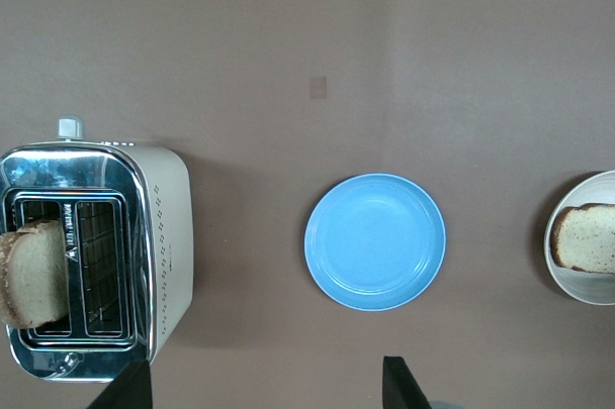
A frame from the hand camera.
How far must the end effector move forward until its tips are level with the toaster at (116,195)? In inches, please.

8.4 inches from the fingertips.

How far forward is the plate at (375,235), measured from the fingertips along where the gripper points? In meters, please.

Estimated 0.399 meters.

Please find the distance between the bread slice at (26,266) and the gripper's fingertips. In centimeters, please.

I'd put it at 30.8 centimeters.

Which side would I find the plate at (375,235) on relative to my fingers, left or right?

Right.

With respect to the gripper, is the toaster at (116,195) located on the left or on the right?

Hmm, left.

